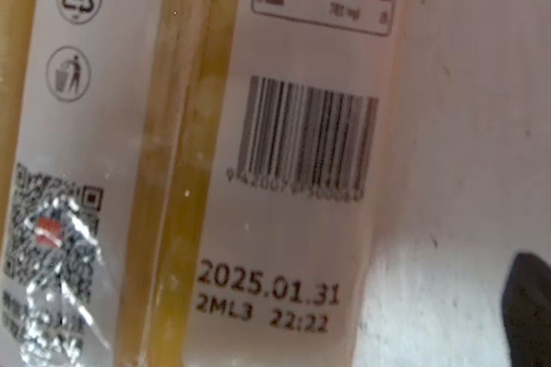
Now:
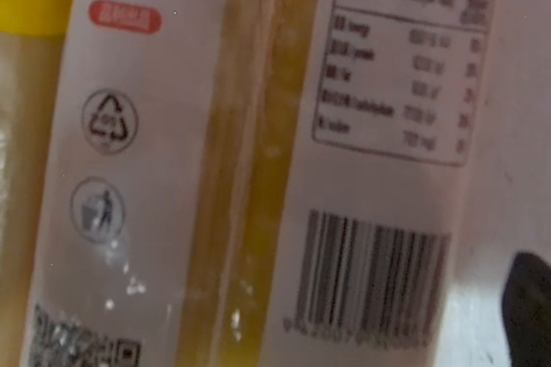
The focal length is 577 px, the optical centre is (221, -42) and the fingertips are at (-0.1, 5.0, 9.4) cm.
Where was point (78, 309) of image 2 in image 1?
[51, 161]
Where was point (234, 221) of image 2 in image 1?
[185, 83]
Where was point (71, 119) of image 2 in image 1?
out of view
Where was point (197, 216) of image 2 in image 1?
[152, 77]
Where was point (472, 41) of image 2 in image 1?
out of view
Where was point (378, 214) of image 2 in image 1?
[310, 77]
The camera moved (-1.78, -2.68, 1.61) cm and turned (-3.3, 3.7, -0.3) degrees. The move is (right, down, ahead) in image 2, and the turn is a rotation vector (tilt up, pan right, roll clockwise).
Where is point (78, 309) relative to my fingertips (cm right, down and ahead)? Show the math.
Same point in image 1: (51, 161)
Lens distortion: small
With the camera's turn undone = (51, 161) rotated by (3.3, -3.7, 0.3) degrees = (12, 127)
Shift in y = 127 - 309 = -182 px
Pixels from centre = 127 - (-42) = 169 px
Depth = (focal length · move down - pixels from centre · move ahead) / shift = (577 · (-2.68) - 169 · 1.61) / (-182) = (-1546.36 - 272.09) / (-182) = -1818.45 / (-182) = 10.0 cm
Right of the camera ≈ -2.5 cm
Down from the camera ≈ 5.7 cm
Offset = (right, down, depth) - fingertips = (-2.5, 5.7, 10.0) - (-0.1, 5.0, 9.4) = (-2.4, 0.7, 0.6) cm
Between the fingers? maybe
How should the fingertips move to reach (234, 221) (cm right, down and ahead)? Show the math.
Same point in image 1: (185, 83)
Lens distortion: small
With the camera's turn undone = (185, 83) rotated by (3.3, -3.7, 0.3) degrees = (147, 49)
Shift in y = 49 - 221 = -172 px
Pixels from centre = 49 - (-42) = 91 px
Depth = (focal length · move down - pixels from centre · move ahead) / shift = (577 · (-2.68) - 91 · 1.61) / (-172) = (-1546.36 - 146.51) / (-172) = -1692.87 / (-172) = 9.8 cm
Right of the camera ≈ 0.2 cm
Down from the camera ≈ 4.2 cm
Offset = (right, down, depth) - fingertips = (0.2, 4.2, 9.8) - (-0.1, 5.0, 9.4) = (0.3, -0.8, 0.4) cm
Between the fingers? maybe
